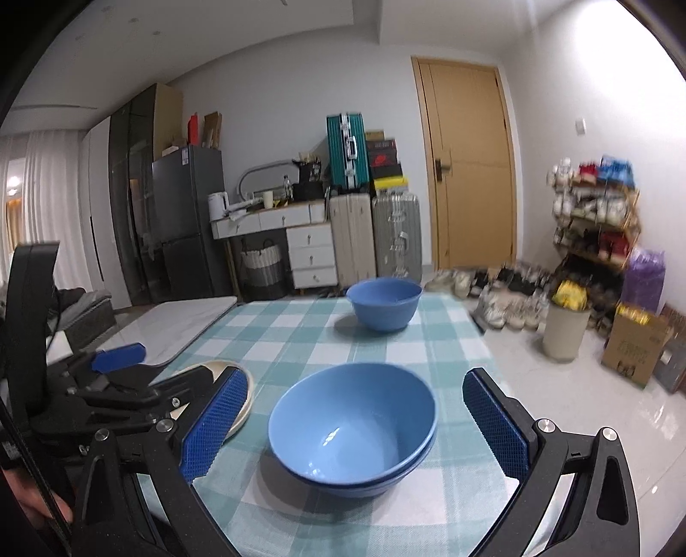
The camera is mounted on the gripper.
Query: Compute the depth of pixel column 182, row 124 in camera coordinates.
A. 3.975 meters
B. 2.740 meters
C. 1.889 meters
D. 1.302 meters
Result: C. 1.889 meters
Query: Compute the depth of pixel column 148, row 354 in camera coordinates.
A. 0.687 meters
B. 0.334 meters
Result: A. 0.687 meters
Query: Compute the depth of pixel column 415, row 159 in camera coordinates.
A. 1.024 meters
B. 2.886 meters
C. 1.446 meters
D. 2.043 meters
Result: D. 2.043 meters
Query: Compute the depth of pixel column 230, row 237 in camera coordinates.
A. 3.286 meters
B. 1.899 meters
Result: B. 1.899 meters
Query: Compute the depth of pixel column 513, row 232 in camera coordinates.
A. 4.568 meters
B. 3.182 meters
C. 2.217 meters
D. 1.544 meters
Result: C. 2.217 meters
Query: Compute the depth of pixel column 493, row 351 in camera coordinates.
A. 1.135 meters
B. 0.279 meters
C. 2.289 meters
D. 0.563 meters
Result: A. 1.135 meters
